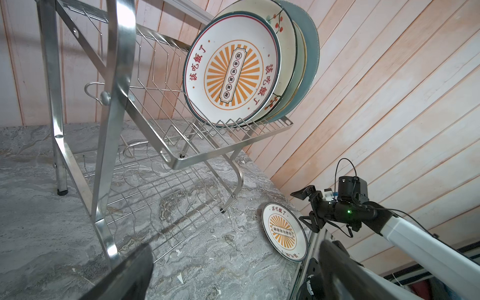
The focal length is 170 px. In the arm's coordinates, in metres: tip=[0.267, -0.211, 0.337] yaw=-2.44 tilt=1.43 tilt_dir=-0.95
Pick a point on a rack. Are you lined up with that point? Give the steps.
Rack: pixel (152, 190)
Spot straight below the gripper: below the picture
Error right in the picture: about -0.081 m
Error up in the picture: about 0.275 m
Picture right, in the arm's axes = (cos(yaw), sin(yaw)) = (cos(-2.44), sin(-2.44)) = (-0.764, -0.645)
Picture up, in the arm's axes = (-sin(yaw), cos(yaw)) = (0.645, -0.764)
Move = error right * picture right + error up * picture up = -0.081 * (-0.764, -0.645) + 0.275 * (0.645, -0.764) = (0.239, -0.158) m
Goal = tip + move = (0.267, -0.211) + (0.239, -0.158) = (0.506, -0.369) m
Distance to move = sqrt(0.239^2 + (-0.158)^2) = 0.287 m
Lined up (within 0.02 m)? 0.287 >= 0.02, so no
